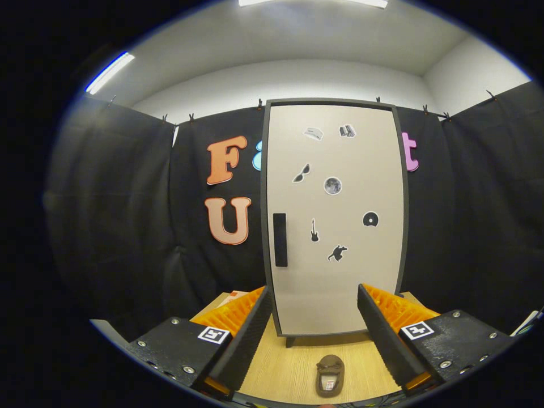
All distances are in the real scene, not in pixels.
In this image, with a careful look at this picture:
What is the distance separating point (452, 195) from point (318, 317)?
3.811 feet

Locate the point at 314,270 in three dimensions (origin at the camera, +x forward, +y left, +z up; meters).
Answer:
(0.410, -0.097, -0.183)

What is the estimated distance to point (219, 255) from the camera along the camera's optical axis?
105.1 cm

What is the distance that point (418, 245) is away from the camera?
0.834 metres

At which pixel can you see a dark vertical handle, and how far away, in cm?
[280,239], 40.8 cm

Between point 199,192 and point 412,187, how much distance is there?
127.9cm

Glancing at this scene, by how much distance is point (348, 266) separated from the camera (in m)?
0.393

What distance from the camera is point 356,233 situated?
0.389 m

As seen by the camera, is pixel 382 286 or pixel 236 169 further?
pixel 236 169

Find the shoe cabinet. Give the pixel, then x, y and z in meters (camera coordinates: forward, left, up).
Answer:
[334, 215], at (0.401, -0.140, -0.030)

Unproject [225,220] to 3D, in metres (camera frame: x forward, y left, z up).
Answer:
(1.038, 0.267, -0.102)

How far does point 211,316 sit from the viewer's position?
90 mm

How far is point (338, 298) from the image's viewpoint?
399 mm

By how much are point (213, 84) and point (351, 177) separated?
1.508 meters

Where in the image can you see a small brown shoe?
[330, 375]

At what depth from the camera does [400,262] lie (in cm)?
36.1

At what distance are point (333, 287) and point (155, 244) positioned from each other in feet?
3.327

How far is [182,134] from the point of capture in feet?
3.727

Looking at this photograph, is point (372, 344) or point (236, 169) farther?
point (236, 169)

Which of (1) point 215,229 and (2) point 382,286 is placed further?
(1) point 215,229

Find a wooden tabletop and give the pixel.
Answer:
(289,362)
